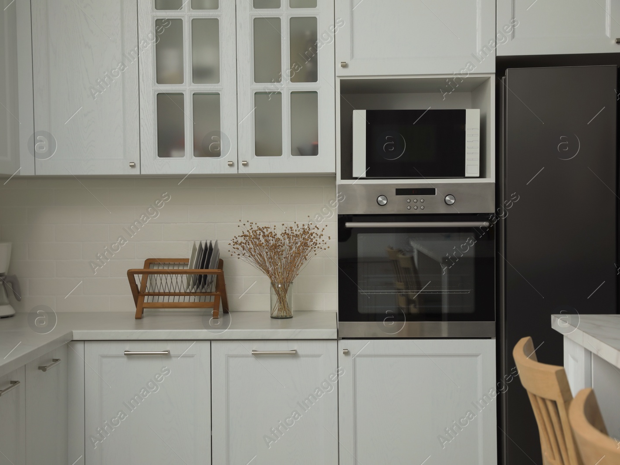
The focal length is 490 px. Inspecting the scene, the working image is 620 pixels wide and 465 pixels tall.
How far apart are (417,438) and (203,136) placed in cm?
152

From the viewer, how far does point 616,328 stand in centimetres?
119

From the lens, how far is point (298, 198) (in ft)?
7.98

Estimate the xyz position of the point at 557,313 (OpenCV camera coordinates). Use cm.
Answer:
(94, 31, 190)

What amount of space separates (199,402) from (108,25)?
163cm

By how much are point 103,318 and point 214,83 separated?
3.82 ft

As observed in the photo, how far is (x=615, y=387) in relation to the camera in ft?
3.63

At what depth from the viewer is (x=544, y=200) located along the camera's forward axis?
1906 mm

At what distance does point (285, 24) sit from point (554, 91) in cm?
111

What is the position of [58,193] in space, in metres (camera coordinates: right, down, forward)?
(-1.26, -0.20, 2.44)

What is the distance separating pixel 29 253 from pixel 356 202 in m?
1.67

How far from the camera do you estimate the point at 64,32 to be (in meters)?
2.10

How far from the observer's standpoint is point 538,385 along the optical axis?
898 mm

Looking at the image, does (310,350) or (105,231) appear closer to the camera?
(310,350)

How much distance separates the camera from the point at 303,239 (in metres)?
2.24

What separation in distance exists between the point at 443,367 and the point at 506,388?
0.25 metres

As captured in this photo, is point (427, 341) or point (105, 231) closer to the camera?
point (427, 341)

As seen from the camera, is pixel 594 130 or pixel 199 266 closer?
pixel 594 130

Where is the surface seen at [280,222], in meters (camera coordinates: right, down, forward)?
(-0.15, -0.05, 2.44)

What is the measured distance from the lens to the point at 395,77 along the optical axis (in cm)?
205

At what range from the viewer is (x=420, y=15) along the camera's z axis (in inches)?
79.1
